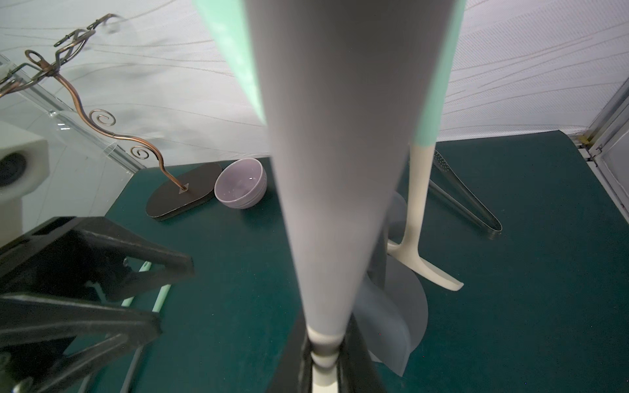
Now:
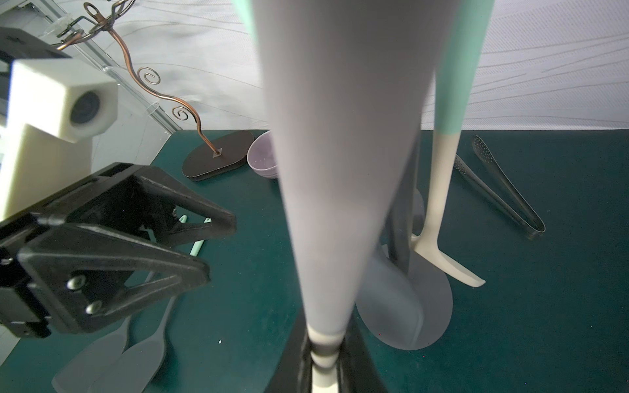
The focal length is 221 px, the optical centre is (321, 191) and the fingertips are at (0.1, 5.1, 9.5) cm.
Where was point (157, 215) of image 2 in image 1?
[104, 269]
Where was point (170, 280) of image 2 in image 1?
[115, 340]
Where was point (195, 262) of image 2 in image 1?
[142, 316]
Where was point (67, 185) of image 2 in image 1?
out of view
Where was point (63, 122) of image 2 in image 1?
out of view
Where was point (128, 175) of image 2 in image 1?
[67, 230]
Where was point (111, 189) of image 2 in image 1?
[45, 249]
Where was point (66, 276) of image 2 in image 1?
out of view
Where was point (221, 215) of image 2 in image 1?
[176, 260]
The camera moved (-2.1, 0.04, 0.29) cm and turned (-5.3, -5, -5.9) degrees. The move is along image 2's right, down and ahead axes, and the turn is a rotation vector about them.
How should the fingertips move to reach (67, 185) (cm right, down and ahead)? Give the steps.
In image 1: out of view, so can't triangulate
Depth by eye ~ 14.2 cm
Right of the camera = (x - centre x) * depth / focal length = (67 - 321) * 14.2 / 221 = -16.3 cm
Down from the camera = (y - centre y) * depth / focal length = (185 - 191) * 14.2 / 221 = -0.4 cm
Offset = (right, down, depth) - fingertips = (-16.3, -0.4, 14.2) - (0.1, 5.1, 9.5) = (-16.4, -5.5, 4.7) cm
Would the fingertips close on that exact spot? no
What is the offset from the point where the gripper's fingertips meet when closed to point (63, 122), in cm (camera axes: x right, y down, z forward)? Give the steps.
In image 1: out of view, so can't triangulate
Depth by eye ~ 10.8 cm
Right of the camera ~ -12.7 cm
Down from the camera ~ -3.1 cm
Offset = (right, down, depth) - fingertips = (-12.7, -3.1, 10.8) - (0.1, 5.1, 9.5) = (-12.8, -8.2, 1.3) cm
Would the fingertips close on that exact spot? no
